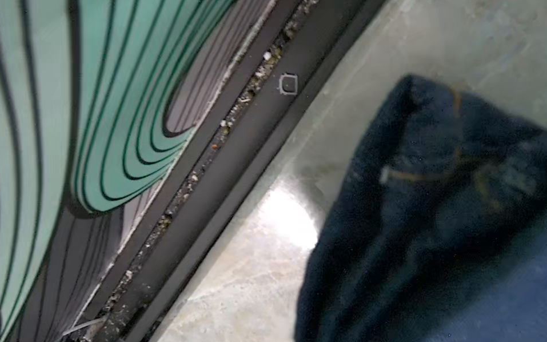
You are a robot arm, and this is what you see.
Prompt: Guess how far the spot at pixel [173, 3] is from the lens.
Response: ~0.129 m

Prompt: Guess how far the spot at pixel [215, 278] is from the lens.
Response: ~0.235 m

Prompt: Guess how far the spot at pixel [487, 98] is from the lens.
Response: ~0.156 m

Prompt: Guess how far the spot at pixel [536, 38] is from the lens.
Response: ~0.143 m

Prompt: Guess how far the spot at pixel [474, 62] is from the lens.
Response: ~0.153 m

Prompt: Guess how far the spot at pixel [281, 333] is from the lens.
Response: ~0.238 m

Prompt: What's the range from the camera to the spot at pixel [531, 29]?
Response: ~0.142 m

